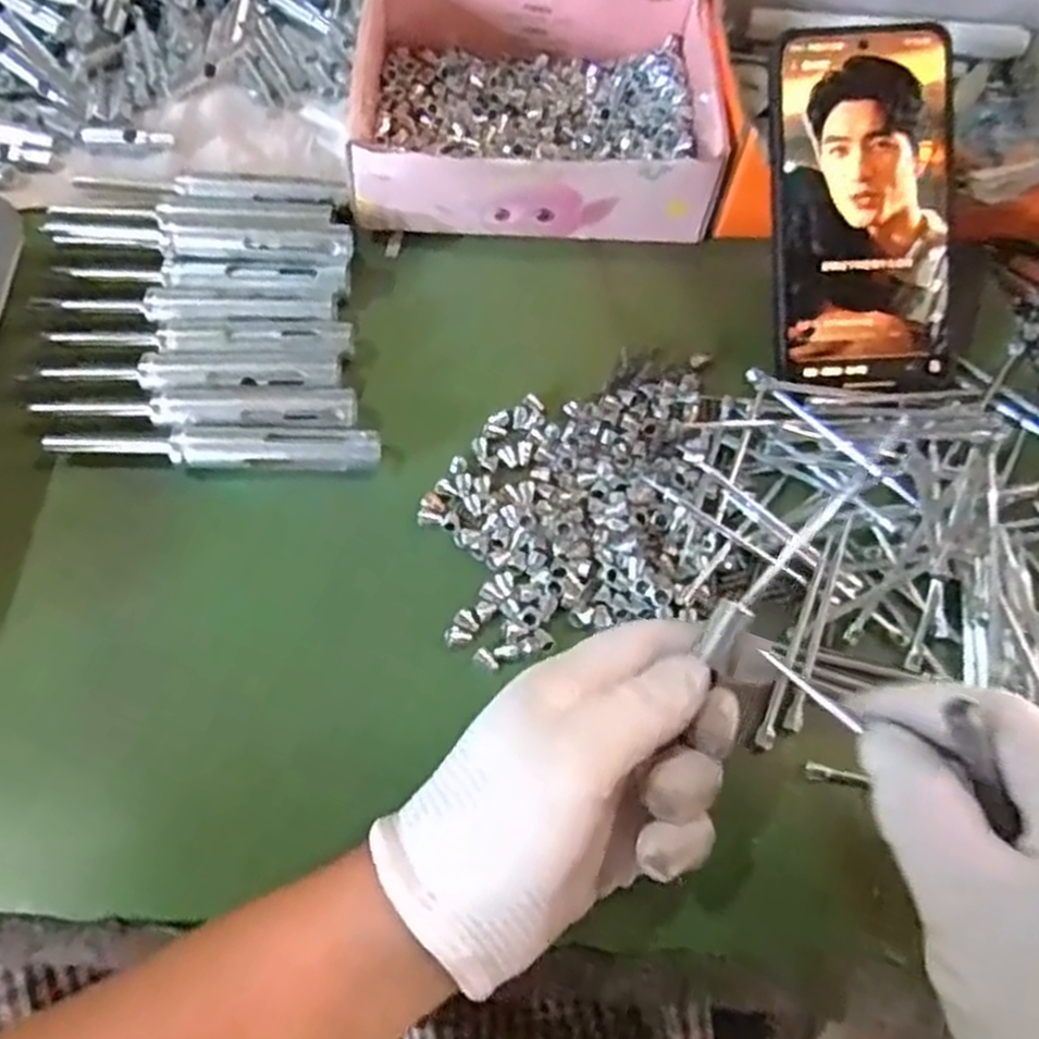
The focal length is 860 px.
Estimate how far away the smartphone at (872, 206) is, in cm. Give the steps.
Opposite edges: (861, 26), (861, 384)
Real size parallel to the image plane ≈ 15.7 cm
Apparent size = 384 - 26 = 358 px
Depth = focal length * real size / apparent size = 860 * 15.7 / 358 = 37.7 cm
